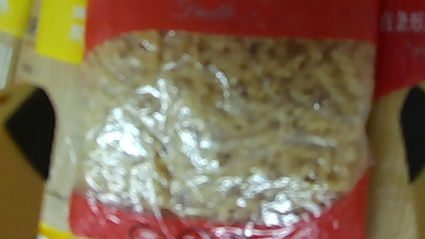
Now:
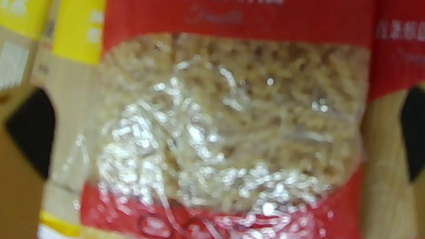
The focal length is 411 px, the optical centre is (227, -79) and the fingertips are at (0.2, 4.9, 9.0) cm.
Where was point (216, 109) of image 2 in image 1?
[208, 113]
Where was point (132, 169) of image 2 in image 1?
[120, 177]
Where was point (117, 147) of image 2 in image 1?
[103, 154]
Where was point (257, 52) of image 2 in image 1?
[251, 50]
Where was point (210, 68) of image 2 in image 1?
[200, 68]
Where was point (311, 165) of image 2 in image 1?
[314, 172]
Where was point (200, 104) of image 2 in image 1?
[191, 108]
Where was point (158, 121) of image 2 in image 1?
[146, 126]
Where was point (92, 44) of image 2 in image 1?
[75, 42]
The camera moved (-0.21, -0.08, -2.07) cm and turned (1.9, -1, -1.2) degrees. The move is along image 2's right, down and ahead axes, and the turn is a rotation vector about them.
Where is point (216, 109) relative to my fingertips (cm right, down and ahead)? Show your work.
In image 1: (208, 113)
Lens distortion: small
Without the rotation = (208, 113) rotated by (-1.9, 1, 1.2) degrees = (211, 129)
Disparity in y = 129 - 109 = 20 px
Pixels from centre = 129 - (-79) = 208 px
Depth = (focal length * move down - pixels from centre * move ahead) / disparity = (411 * (-0.08) - 208 * (-2.07)) / 20 = (-32.88 - (-430.56)) / 20 = 397.68 / 20 = 19.9 cm
Right of the camera ~ -0.6 cm
Down from the camera ~ 10.0 cm
Offset = (right, down, depth) - fingertips = (-0.6, 10.0, 19.9) - (0.2, 4.9, 9.0) = (-0.8, 5.1, 10.9) cm
Is that point where the fingertips would close? no
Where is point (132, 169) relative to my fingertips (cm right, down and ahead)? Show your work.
In image 1: (120, 177)
Lens distortion: too large to triangulate
Depth ~ 19.0 cm
Right of the camera ~ -5.3 cm
Down from the camera ~ 13.9 cm
Offset = (right, down, depth) - fingertips = (-5.3, 13.9, 19.0) - (0.2, 4.9, 9.0) = (-5.5, 9.0, 10.0) cm
Is that point where the fingertips would close? no
